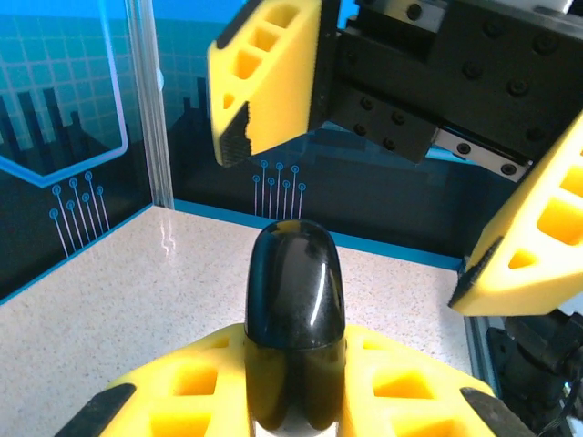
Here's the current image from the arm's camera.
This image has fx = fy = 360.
camera to point (x=67, y=312) distance pls
(in inches) Roughly is fine. Just the number.

21

Of point (x=138, y=329) and the case at (x=293, y=300), which one is farther from the camera?

point (x=138, y=329)

Can you tell how far point (x=29, y=282) is from the camera, in inches? Roughly is fine. Just the number.

24

For this photo, is point (x=302, y=49) or point (x=203, y=73) closer to the camera?

point (x=302, y=49)

